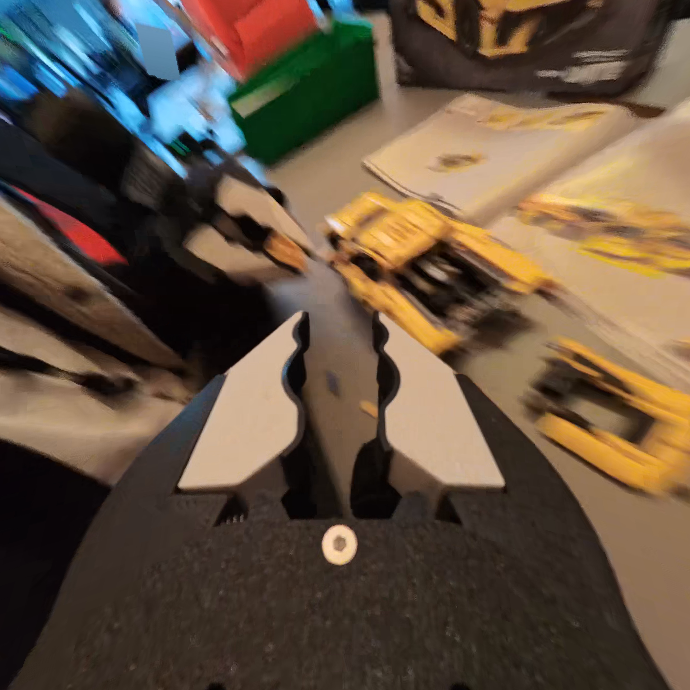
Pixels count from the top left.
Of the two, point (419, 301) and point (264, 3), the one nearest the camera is point (419, 301).
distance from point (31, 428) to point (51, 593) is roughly 0.103 m
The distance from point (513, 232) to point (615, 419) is 0.182 m.
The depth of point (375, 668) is 0.038 m.
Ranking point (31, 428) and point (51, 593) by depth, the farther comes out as point (31, 428).
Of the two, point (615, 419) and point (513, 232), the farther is point (513, 232).
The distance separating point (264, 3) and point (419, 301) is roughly 1.090 m.
